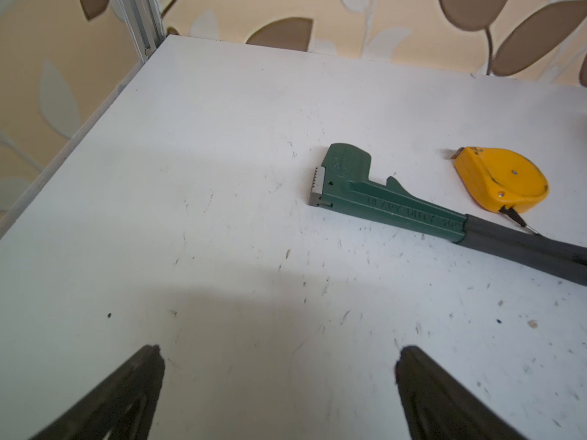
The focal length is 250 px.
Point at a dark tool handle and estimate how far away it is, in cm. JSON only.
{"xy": [537, 255], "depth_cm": 17.6}
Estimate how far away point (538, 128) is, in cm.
28.2
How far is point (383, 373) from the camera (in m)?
0.14
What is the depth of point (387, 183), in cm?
19.8
